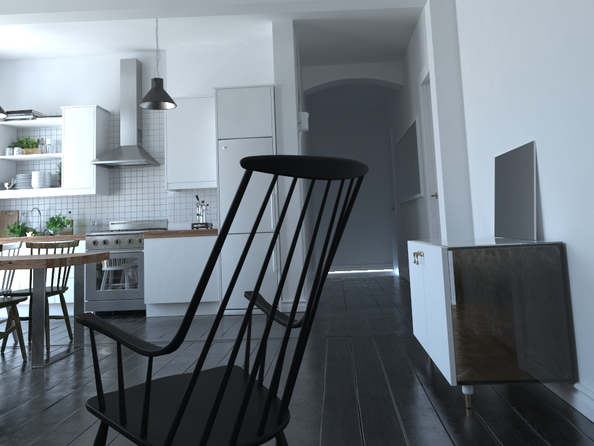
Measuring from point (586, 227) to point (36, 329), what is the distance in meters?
3.40

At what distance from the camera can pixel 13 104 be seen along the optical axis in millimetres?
6804

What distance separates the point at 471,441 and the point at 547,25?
1.84 metres

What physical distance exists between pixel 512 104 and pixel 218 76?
420 centimetres

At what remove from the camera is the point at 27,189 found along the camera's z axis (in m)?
6.40

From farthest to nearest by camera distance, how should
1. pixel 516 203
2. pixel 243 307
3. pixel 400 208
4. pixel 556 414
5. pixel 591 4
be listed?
pixel 400 208 > pixel 243 307 > pixel 516 203 > pixel 556 414 > pixel 591 4

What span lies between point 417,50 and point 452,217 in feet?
9.02

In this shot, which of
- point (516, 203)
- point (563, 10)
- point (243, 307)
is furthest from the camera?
point (243, 307)

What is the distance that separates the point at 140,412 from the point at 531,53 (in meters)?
2.42

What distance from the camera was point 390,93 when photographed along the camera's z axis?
357 inches

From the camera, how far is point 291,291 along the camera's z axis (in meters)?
5.78

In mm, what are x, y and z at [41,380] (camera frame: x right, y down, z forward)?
(-1543, 942, 3483)

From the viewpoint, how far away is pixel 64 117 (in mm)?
6366

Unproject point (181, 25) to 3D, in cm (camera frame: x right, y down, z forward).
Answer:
(-127, -215, 584)

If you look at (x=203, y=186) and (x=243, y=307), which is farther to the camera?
(x=203, y=186)

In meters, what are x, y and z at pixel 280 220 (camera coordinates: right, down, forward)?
(-0.04, -0.01, 1.22)

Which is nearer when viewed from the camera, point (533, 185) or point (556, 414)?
point (556, 414)

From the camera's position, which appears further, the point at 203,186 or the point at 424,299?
the point at 203,186

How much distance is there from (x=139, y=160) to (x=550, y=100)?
4.67 m

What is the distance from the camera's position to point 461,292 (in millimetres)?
7099

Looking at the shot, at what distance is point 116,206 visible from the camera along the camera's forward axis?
6703 millimetres

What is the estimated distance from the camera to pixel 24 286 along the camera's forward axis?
6.25m

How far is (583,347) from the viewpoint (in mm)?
2445
